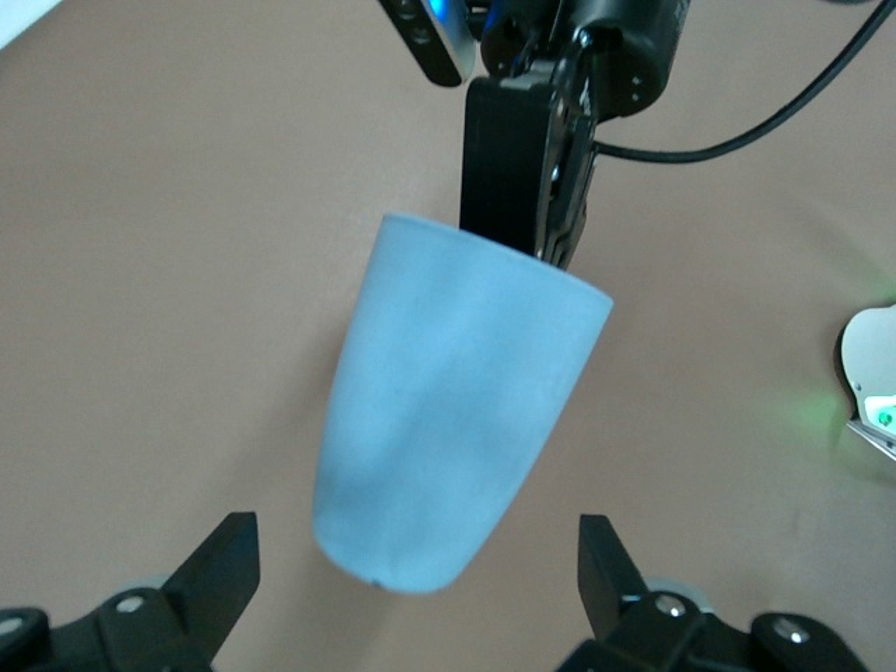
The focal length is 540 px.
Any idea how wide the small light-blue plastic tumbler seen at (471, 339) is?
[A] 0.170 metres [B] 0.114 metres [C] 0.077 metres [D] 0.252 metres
[C] 0.077 metres
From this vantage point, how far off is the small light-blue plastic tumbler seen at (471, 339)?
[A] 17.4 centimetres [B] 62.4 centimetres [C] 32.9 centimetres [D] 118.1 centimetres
[A] 17.4 centimetres
